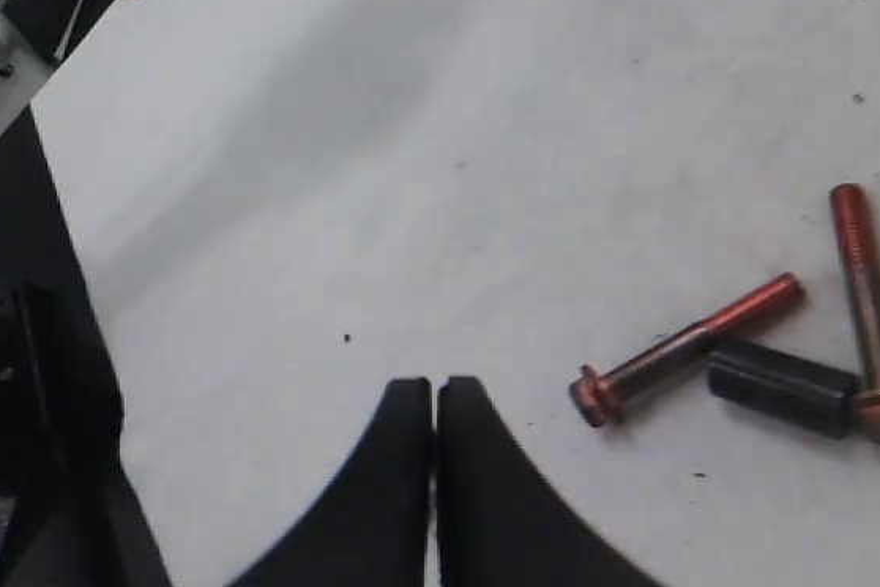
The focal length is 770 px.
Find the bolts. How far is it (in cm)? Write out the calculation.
Location: (688, 346)
Edges: (575, 406), (800, 302)
Size in pixels = √((800 − 575)² + (406 − 302)²) = 248 px
True size ≈ 6.9 cm
Depth = focal length × true size / size in pixels = 770 × 6.9 / 248 = 21.4 cm
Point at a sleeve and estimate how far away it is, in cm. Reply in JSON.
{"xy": [783, 390], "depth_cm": 19.8}
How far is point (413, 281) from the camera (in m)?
0.300
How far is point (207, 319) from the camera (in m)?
0.362
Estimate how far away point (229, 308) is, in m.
0.356
